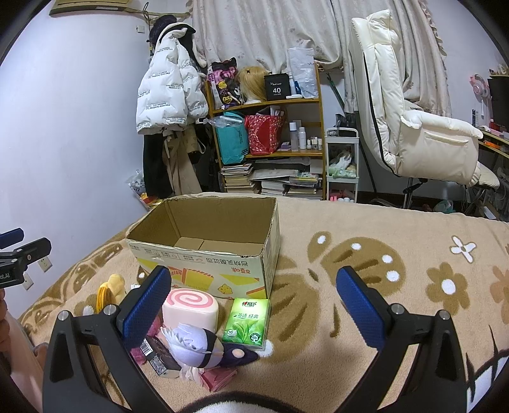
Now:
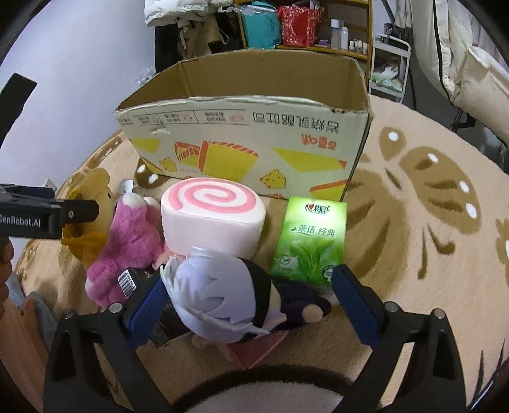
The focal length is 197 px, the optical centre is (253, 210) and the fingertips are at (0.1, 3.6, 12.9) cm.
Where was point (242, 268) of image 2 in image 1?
[201, 330]
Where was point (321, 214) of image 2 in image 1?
[251, 307]
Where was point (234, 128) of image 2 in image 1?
[198, 264]
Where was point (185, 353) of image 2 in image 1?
[176, 385]
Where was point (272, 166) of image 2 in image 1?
[222, 282]
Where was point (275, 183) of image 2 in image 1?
[226, 291]
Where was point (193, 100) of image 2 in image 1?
[176, 248]
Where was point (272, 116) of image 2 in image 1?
[215, 260]
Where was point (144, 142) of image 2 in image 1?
[147, 262]
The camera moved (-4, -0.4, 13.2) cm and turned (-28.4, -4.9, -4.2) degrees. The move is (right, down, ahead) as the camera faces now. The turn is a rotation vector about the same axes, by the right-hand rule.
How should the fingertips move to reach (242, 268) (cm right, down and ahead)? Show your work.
Same point in image 1: (201, 330)
Lens distortion: too large to triangulate
Depth ~ 9.6 cm
Right of the camera = (x - centre x) * depth / focal length = (242 - 253) * 9.6 / 197 = -0.5 cm
Down from the camera = (y - centre y) * depth / focal length = (268 - 210) * 9.6 / 197 = 2.8 cm
Offset = (right, down, depth) - fingertips = (-0.5, 2.8, 9.6) - (0.1, 3.6, 12.9) = (-0.6, -0.8, -3.3) cm
Between the fingers? maybe
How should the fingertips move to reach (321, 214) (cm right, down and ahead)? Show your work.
Same point in image 1: (251, 307)
Lens distortion: too large to triangulate
Depth ~ 15.0 cm
Right of the camera ~ 5.4 cm
Down from the camera ~ 0.3 cm
Offset = (right, down, depth) - fingertips = (5.4, 0.3, 15.0) - (0.1, 3.6, 12.9) = (5.3, -3.3, 2.1) cm
Between the fingers? no
